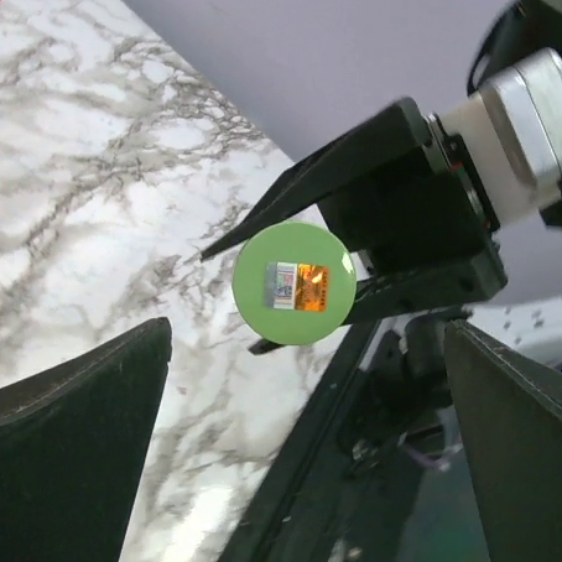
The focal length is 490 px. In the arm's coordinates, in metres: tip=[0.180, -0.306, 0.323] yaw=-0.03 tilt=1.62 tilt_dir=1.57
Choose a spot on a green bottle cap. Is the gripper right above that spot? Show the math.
Green bottle cap: at (293, 276)
Spot straight below the gripper: (76, 548)
Error right in the picture: about 0.006 m
Error up in the picture: about 0.041 m
Picture right, in the arm's axes = (cos(yaw), sin(yaw)) = (cos(-0.03), sin(-0.03)) = (1.000, -0.030)
Picture up, in the arm's axes = (-sin(yaw), cos(yaw)) = (0.030, 1.000)
Move = error right * picture right + error up * picture up = 0.006 * (1.000, -0.030) + 0.041 * (0.030, 1.000) = (0.007, 0.041) m
New position = tip + move = (0.180, -0.306) + (0.007, 0.041) = (0.187, -0.265) m
Distance to move = sqrt(0.007^2 + 0.041^2) = 0.042 m
Lined up (within 0.02 m)? 0.042 >= 0.02, so no
